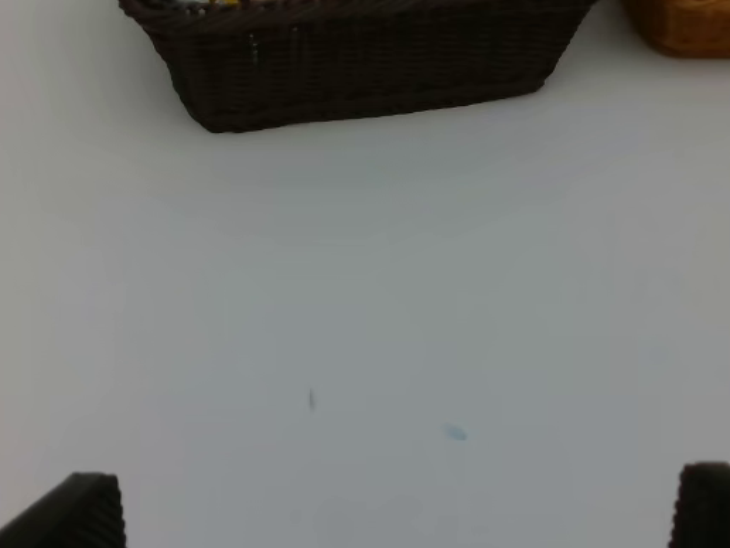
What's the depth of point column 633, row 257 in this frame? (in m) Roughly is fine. about 0.39 m
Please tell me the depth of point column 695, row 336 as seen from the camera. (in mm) about 367 mm
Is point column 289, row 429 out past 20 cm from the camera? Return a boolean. true
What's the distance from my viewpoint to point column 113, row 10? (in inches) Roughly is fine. about 20 in
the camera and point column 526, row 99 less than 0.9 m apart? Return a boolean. true
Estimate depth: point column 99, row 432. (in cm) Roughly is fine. about 32 cm
